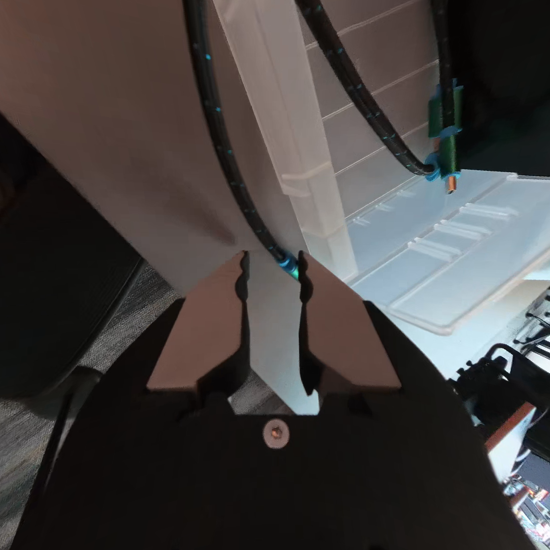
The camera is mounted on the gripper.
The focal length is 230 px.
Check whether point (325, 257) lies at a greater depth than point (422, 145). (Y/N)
N
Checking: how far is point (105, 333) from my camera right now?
88.4 cm
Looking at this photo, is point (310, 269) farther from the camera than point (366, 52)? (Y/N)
N
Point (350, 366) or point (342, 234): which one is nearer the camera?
point (350, 366)
